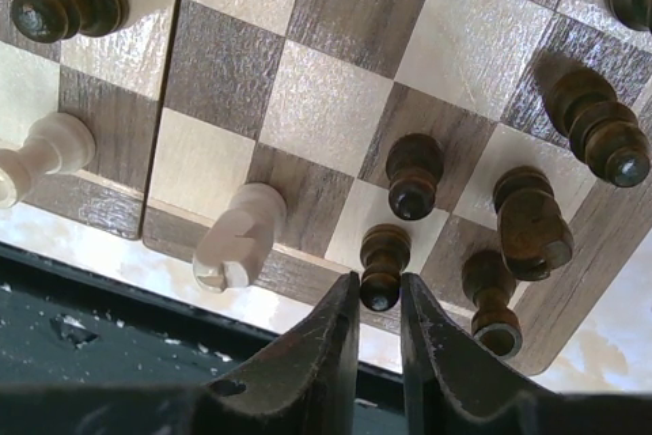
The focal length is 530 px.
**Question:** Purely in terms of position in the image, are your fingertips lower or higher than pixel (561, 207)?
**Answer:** The fingertips are lower in the image.

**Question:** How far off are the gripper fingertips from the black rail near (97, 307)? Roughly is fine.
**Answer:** I estimate 14 cm.

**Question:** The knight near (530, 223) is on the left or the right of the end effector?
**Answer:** The knight near (530, 223)? right.

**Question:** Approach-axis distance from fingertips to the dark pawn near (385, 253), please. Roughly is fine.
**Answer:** 1 cm in the pointing direction.

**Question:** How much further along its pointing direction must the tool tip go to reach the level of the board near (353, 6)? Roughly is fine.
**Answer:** The board near (353, 6) is 4 cm ahead.

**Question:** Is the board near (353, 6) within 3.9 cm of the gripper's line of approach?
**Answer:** no

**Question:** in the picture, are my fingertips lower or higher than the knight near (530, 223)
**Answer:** In the picture, the fingertips appear lower than the knight near (530, 223).

